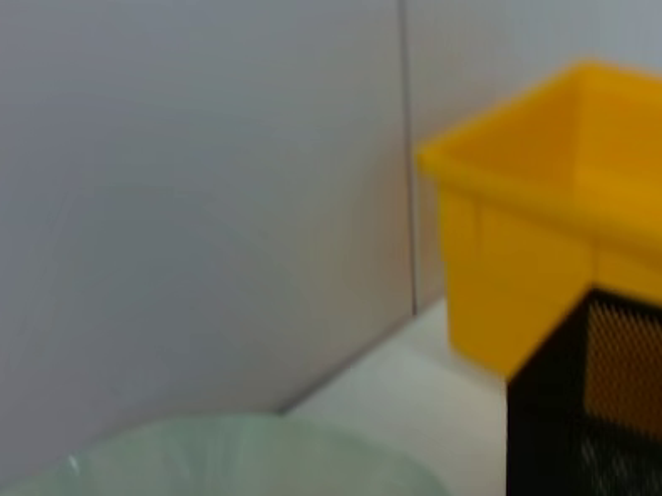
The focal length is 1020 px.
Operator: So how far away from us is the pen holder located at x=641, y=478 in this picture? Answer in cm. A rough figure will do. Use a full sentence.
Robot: In camera coordinates, the pen holder located at x=641, y=478 has a depth of 34 centimeters.
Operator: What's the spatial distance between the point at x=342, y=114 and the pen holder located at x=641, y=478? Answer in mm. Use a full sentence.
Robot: In the real scene, the point at x=342, y=114 and the pen holder located at x=641, y=478 are separated by 217 millimeters, point to point.
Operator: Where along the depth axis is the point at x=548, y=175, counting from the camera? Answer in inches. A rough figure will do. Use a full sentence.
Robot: From where the picture was taken, the point at x=548, y=175 is about 22 inches away.
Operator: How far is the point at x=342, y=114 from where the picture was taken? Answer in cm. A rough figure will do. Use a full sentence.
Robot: The range from the camera to the point at x=342, y=114 is 48 centimeters.
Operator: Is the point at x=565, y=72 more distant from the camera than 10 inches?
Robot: yes
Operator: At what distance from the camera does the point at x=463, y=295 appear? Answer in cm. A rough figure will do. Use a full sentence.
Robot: Measured from the camera, the point at x=463, y=295 is 51 centimeters away.
